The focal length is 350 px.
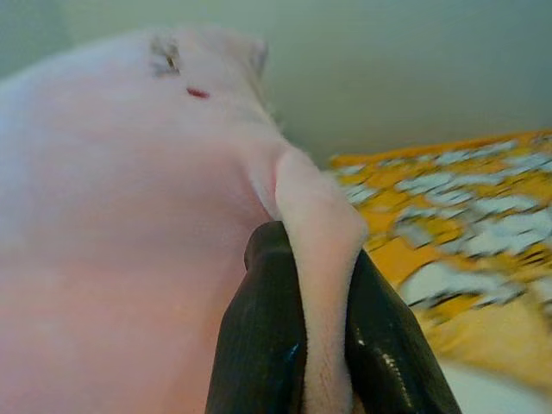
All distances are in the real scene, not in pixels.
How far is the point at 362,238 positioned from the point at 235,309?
31 millimetres

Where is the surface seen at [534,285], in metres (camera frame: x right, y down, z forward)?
(0.296, 0.093, 0.400)

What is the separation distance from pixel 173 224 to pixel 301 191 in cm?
4.6

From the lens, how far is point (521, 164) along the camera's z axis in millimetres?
805

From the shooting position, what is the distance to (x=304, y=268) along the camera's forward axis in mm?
67

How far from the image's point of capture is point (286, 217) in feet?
0.264

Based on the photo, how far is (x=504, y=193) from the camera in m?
0.673

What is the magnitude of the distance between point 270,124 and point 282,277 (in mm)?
72

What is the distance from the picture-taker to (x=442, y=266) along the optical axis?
0.494 m

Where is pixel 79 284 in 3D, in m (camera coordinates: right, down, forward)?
(-0.060, 0.025, 0.108)

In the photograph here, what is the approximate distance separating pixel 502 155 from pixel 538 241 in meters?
0.469

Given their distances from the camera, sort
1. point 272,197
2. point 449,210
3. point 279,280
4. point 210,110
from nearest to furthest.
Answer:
point 279,280, point 272,197, point 210,110, point 449,210

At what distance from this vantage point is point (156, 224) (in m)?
0.109

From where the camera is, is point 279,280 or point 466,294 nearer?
point 279,280

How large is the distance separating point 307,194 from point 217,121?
0.170ft

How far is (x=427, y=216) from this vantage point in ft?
2.130

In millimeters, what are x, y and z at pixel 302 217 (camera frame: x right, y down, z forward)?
(6, 3, 76)

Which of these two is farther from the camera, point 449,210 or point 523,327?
point 449,210

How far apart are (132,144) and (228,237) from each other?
4.6 centimetres

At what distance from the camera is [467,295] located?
1.401ft

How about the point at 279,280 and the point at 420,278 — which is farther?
the point at 420,278

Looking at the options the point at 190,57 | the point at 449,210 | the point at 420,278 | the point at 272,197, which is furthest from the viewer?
the point at 449,210

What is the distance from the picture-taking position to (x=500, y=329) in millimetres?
367
